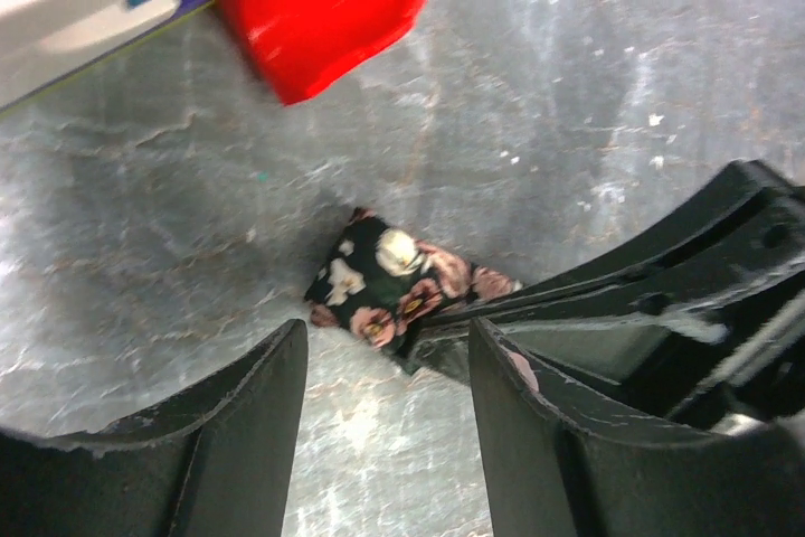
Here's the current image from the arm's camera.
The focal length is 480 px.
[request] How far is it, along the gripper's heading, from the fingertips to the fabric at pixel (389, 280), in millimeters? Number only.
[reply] 14
